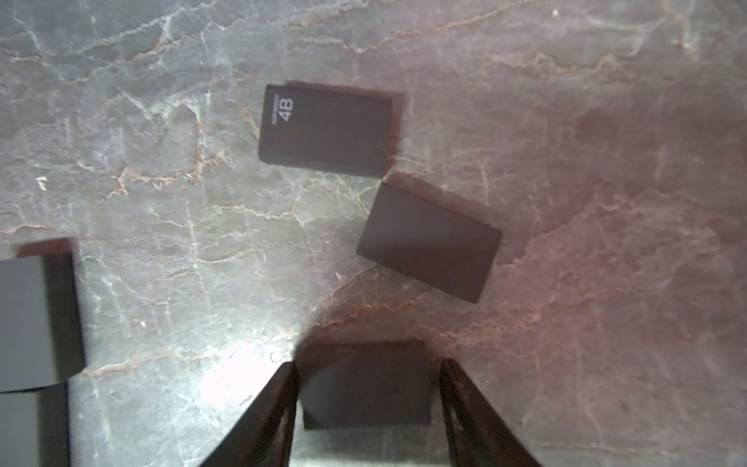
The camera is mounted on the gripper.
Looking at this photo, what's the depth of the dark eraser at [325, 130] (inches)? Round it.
4 in
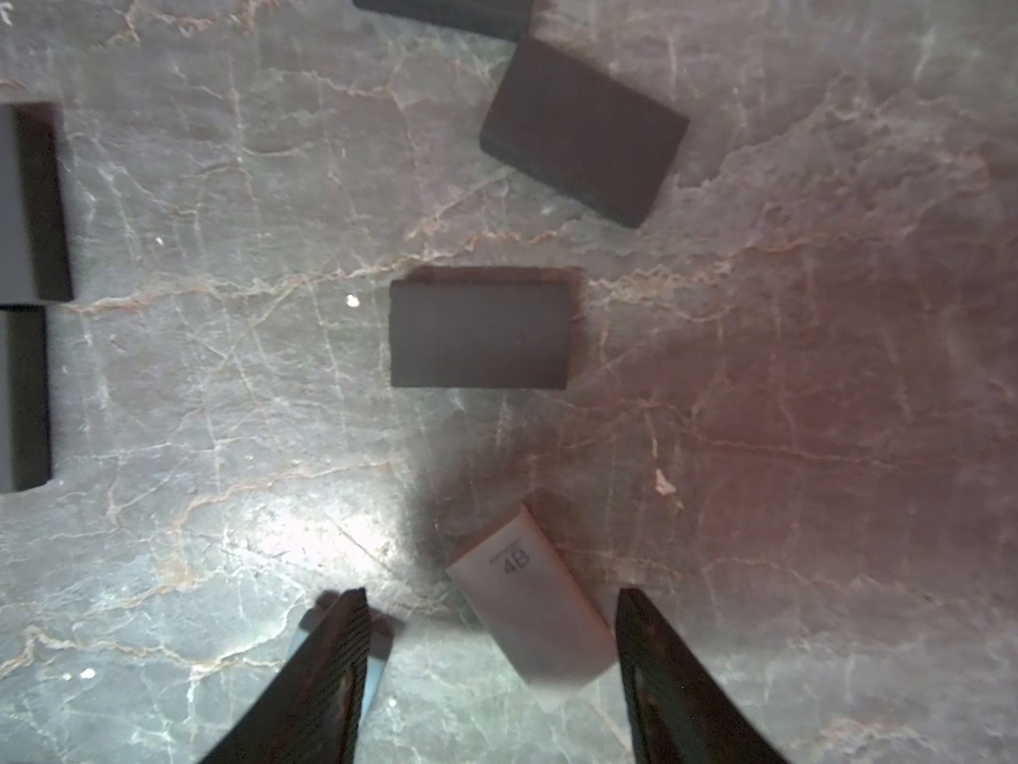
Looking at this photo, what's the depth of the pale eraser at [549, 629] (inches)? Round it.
4 in
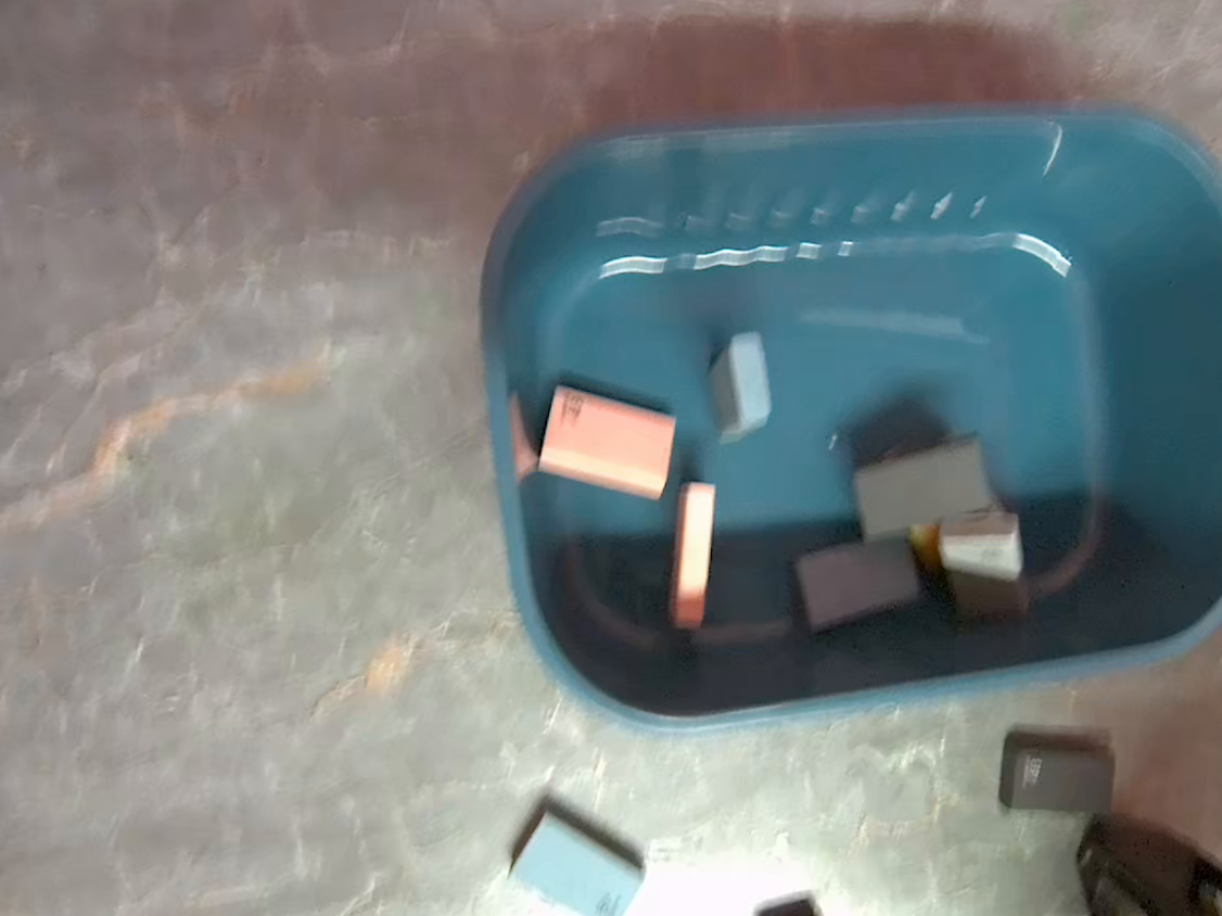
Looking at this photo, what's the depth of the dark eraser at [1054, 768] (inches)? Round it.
12 in
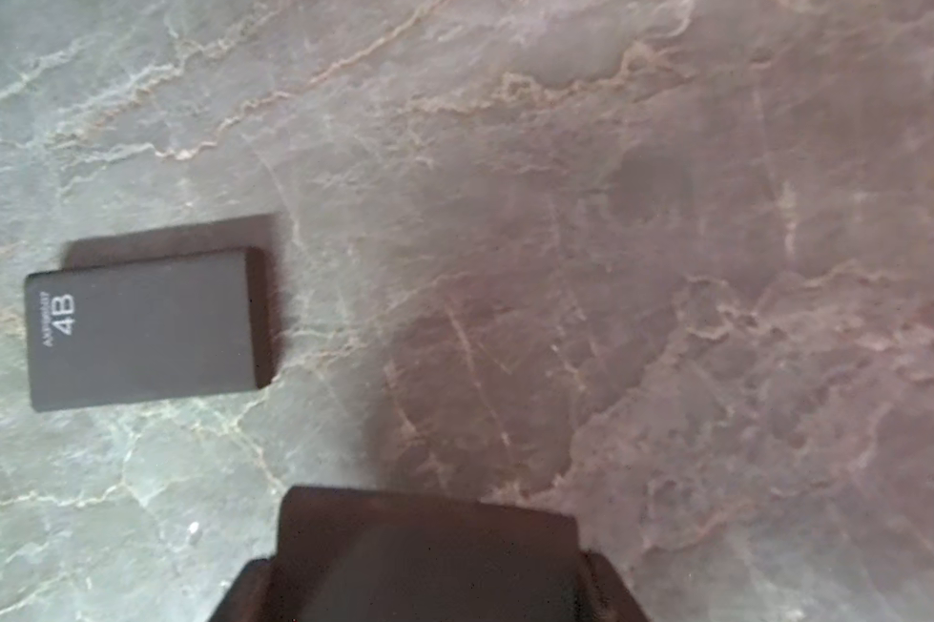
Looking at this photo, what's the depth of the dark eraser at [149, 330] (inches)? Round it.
5 in
